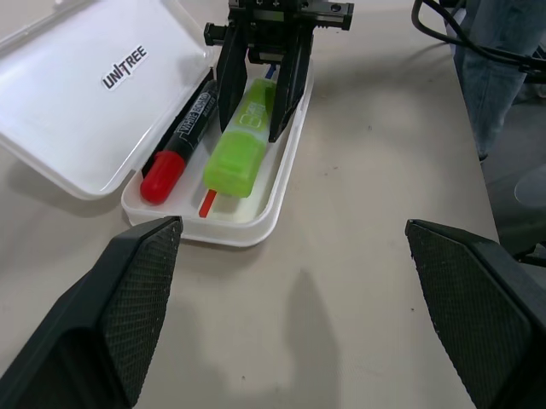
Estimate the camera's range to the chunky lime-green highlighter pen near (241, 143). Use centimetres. roughly 19.0 cm
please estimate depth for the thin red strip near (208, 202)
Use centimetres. roughly 19.3 cm
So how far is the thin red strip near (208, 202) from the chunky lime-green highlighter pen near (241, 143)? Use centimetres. roughly 3.9 cm
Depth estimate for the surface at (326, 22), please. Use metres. roughly 0.208 m
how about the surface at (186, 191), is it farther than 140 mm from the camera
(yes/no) yes
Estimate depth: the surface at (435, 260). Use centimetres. roughly 8.6 cm
